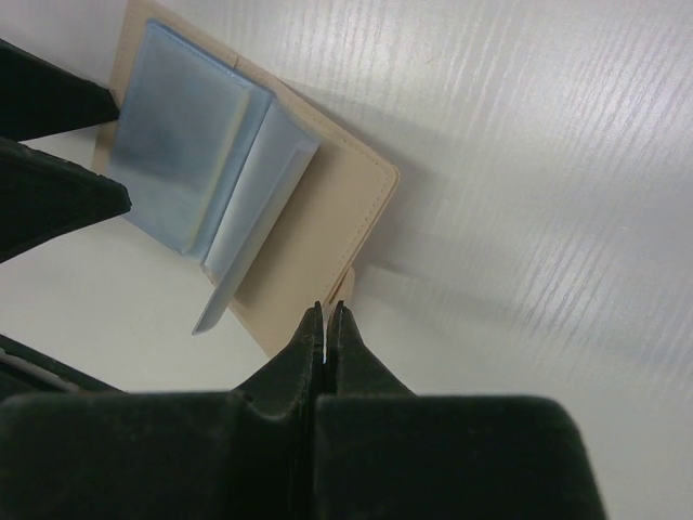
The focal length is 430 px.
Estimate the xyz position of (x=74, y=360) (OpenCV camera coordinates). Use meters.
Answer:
(-0.185, 0.066, 0.283)

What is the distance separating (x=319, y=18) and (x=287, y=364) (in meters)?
0.148

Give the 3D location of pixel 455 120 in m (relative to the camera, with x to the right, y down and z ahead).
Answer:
(0.043, -0.058, 0.172)

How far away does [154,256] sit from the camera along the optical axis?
0.237 m

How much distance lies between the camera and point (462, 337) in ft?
0.654

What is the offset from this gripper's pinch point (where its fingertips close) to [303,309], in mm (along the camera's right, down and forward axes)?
(-13, 0, 27)

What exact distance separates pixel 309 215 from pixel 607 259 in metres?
0.123

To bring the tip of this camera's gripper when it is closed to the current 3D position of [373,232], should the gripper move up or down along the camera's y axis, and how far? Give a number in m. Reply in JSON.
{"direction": "up", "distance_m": 0.033}

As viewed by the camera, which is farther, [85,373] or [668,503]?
[85,373]

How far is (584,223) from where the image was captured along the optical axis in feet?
0.558

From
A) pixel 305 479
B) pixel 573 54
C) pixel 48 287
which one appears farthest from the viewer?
pixel 48 287

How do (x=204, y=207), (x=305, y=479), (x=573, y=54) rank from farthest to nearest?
(x=204, y=207), (x=573, y=54), (x=305, y=479)

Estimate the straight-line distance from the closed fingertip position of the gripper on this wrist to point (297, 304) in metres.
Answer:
0.033

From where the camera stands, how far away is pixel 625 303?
0.175 meters

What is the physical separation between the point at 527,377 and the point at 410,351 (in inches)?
2.17

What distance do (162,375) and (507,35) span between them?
25.7 cm

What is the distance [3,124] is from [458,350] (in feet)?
0.755

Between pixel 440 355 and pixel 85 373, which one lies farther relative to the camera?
pixel 85 373

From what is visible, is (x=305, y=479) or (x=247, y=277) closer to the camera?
(x=305, y=479)

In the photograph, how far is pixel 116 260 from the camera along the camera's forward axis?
0.246 metres

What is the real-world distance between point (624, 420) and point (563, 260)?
8.1cm

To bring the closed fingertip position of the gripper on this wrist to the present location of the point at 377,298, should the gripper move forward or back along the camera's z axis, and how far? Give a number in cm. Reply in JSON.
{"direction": "forward", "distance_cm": 5.7}

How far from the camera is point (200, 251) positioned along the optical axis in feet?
0.705

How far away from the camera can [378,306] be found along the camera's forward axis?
207 mm

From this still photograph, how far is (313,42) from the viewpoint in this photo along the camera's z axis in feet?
0.587

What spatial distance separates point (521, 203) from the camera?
0.175 meters

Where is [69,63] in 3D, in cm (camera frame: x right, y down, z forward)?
(-14.4, -10.2, 21.6)
